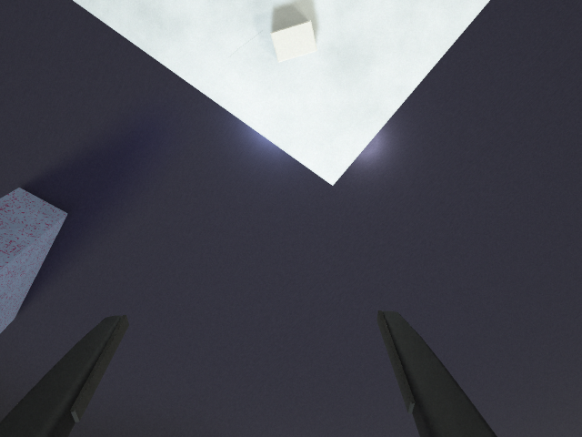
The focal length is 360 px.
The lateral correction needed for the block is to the right.
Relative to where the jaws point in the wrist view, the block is 8 cm up.
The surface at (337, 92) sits 28 cm from the gripper's fingertips.
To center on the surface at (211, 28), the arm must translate left.
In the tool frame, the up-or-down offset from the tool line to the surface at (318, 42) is 8 cm up.
